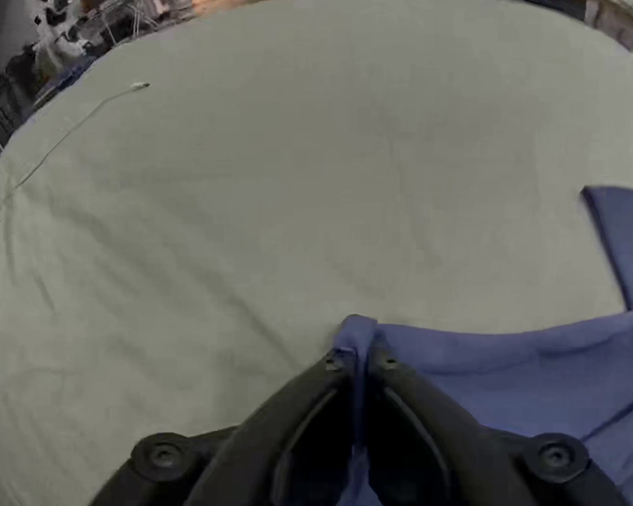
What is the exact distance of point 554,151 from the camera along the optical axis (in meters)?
0.148

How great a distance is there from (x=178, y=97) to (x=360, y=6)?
341mm

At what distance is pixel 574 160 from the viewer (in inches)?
5.59

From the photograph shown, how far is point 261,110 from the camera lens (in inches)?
7.54

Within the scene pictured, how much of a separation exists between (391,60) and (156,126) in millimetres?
231

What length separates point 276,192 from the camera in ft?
0.518

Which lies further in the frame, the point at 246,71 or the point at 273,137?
the point at 246,71

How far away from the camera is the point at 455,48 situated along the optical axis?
0.740 ft

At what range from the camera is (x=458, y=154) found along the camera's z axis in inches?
6.06

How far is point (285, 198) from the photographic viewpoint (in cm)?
15.6

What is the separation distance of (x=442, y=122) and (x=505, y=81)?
0.126 m

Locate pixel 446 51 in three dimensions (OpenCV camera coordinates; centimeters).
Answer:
(13.8, -22.4, 22.2)

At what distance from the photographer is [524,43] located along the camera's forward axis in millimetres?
243

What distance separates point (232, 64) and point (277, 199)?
20.0 centimetres

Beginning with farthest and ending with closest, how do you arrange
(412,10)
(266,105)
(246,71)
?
(412,10) > (246,71) > (266,105)

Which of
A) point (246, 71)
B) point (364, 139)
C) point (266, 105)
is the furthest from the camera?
point (246, 71)

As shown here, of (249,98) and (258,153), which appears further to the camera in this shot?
(249,98)

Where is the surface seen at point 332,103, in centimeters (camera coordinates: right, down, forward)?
(1.0, -11.4, 18.7)

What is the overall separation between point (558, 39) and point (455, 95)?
45.7 centimetres

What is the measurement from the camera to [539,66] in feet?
0.681

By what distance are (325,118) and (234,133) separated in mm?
68

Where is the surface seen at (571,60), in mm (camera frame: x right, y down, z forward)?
(405, -307, 223)
